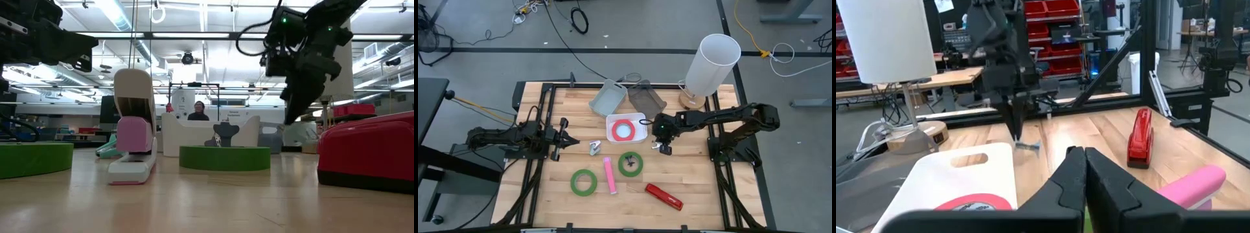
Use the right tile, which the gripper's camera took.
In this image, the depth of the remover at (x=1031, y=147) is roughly 583mm.
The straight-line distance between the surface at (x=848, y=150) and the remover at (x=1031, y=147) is 3101mm.
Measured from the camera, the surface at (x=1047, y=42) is 4106mm away.
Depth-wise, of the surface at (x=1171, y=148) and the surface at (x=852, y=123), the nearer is the surface at (x=1171, y=148).
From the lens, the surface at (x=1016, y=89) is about 453mm away.
